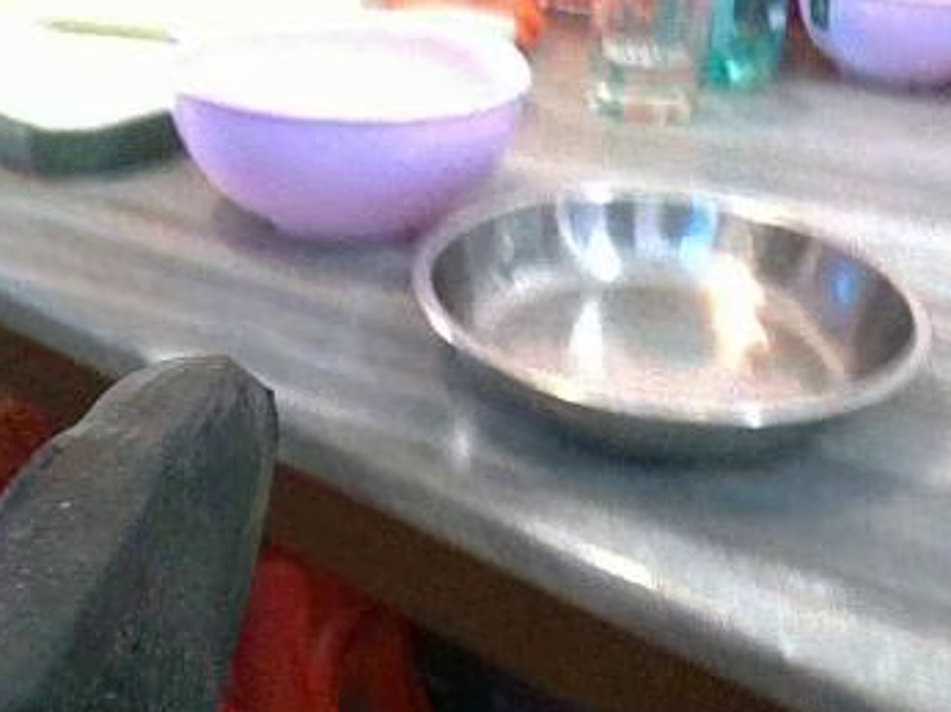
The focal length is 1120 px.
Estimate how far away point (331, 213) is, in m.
0.40
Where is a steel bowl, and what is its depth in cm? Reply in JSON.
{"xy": [669, 309], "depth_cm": 37.8}
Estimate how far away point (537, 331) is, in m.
0.36
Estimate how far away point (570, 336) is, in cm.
36.3
